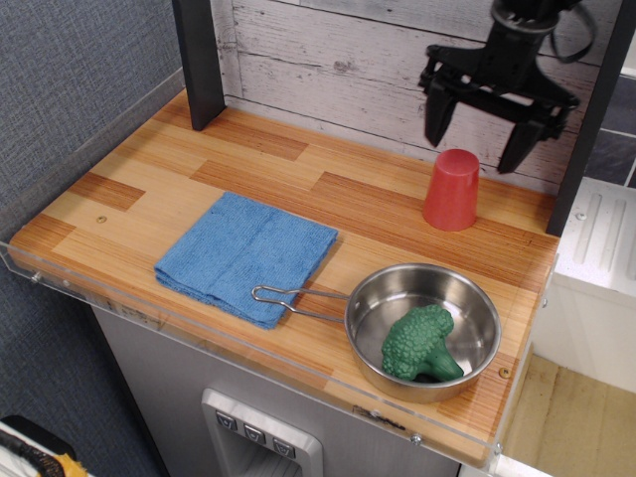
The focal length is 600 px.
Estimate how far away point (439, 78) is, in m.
0.404
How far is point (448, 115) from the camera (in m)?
0.438
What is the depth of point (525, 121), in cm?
38.9
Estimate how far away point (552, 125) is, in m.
0.391
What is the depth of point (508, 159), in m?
0.415
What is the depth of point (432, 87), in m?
0.404
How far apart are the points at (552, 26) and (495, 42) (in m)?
0.033
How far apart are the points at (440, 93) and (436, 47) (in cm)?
3.1
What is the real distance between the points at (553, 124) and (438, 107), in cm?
7.4
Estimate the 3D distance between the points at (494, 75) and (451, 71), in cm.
3.5
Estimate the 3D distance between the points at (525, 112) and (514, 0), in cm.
7.8
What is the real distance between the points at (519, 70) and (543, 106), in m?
0.035
